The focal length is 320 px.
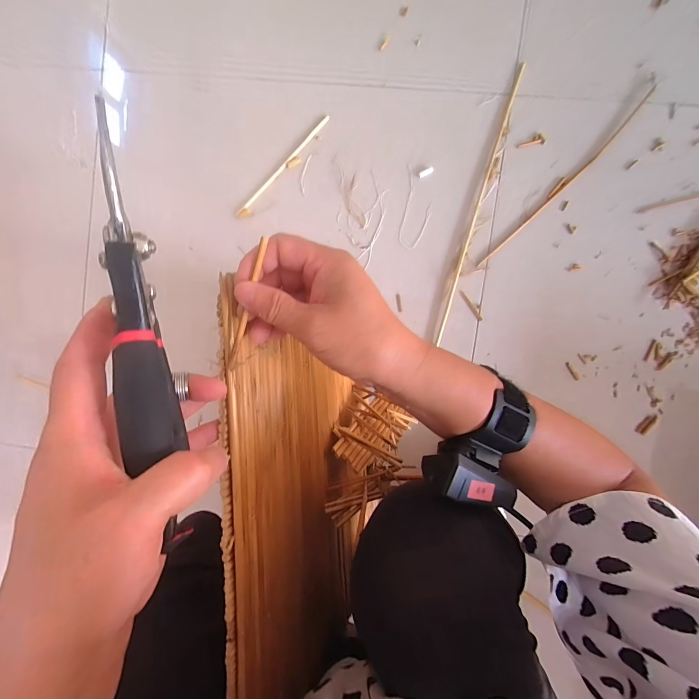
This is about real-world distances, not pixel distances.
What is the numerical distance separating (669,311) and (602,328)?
10.9 cm

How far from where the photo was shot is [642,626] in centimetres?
17.5

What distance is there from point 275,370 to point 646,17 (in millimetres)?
837

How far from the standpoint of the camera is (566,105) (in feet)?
1.824

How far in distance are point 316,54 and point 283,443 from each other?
2.344 feet

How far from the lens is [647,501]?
22.4 cm

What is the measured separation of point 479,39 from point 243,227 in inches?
20.83

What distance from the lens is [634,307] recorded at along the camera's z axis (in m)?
0.554

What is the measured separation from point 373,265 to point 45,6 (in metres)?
2.311

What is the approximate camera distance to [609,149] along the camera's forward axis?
53.7 cm

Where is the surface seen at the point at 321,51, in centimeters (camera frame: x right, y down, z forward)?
(-5.2, -56.0, 59.9)

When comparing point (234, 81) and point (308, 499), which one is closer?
point (308, 499)

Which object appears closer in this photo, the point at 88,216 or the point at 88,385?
the point at 88,385

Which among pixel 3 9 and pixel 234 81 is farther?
pixel 3 9

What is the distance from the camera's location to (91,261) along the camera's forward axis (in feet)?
2.170

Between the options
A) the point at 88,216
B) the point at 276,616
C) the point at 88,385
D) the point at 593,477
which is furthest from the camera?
the point at 88,216

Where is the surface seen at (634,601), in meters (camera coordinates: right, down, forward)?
(0.165, 0.145, 0.184)

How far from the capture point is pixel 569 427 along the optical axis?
24.4 centimetres

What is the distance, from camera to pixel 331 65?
59.5cm

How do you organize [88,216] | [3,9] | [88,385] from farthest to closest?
[3,9] → [88,216] → [88,385]

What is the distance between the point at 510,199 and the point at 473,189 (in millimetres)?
66

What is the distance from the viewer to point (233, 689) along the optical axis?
0.233 meters

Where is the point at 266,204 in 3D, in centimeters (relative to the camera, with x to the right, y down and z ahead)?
(-16.0, -28.2, 61.8)
